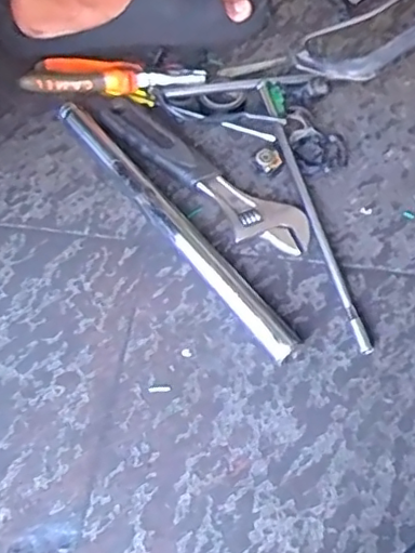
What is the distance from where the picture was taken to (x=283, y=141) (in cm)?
59.4

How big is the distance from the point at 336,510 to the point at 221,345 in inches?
5.98

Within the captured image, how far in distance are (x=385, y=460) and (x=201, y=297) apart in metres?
0.193

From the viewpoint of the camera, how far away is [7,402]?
0.479 metres

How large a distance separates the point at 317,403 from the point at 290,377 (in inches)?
1.14

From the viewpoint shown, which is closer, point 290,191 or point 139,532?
point 139,532

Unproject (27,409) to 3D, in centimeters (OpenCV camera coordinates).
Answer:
(-13.9, 10.3, 47.6)

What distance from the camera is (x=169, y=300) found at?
527 mm

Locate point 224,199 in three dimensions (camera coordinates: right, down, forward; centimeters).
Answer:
(1.5, -6.7, 56.6)

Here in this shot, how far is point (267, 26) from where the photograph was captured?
27.50 inches

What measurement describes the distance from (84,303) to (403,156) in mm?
324

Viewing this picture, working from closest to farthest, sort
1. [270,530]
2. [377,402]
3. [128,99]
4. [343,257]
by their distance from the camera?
[270,530] → [377,402] → [343,257] → [128,99]

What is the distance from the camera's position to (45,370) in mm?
492

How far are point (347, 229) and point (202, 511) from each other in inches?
10.79

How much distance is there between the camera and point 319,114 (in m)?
0.635

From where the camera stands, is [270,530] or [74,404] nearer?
[270,530]

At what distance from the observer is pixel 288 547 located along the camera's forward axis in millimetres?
420

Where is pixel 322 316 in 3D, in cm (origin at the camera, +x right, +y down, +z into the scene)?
(9.4, 3.3, 51.5)

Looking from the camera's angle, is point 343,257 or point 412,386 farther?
point 343,257

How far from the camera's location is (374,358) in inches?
19.47

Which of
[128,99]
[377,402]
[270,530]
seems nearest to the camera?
[270,530]

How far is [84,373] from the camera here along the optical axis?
49.3cm

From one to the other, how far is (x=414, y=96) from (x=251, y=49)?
174 millimetres
